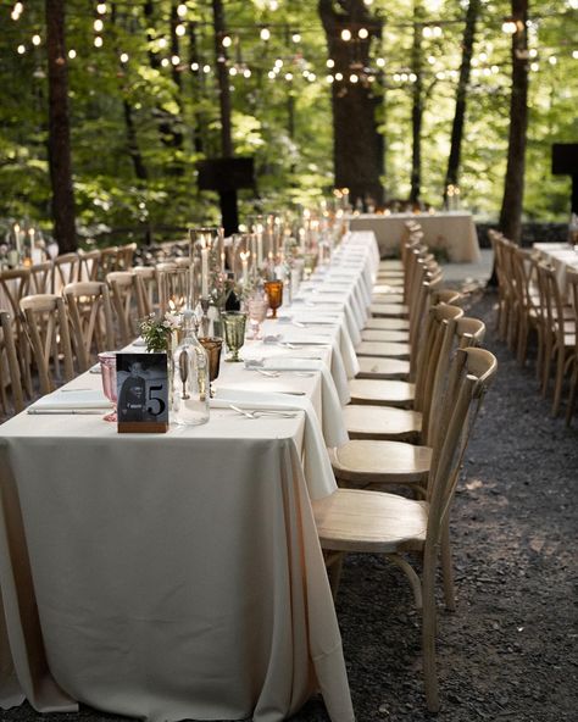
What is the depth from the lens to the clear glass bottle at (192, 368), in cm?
304.7
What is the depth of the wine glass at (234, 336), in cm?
398.6
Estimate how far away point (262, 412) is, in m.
3.06
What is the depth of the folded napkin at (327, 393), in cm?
372.5
